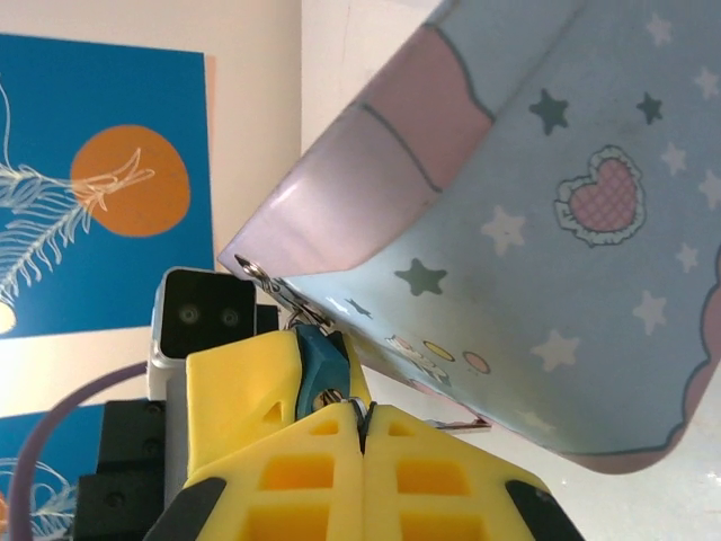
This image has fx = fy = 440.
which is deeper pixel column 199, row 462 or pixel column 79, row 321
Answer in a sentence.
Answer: Pixel column 79, row 321 is further away.
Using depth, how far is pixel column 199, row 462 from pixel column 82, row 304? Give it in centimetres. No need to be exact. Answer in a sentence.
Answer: It's about 68 centimetres.
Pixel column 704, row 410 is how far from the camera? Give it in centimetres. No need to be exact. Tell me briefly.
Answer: 14 centimetres, roughly.
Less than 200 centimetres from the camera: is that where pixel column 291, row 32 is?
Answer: Yes
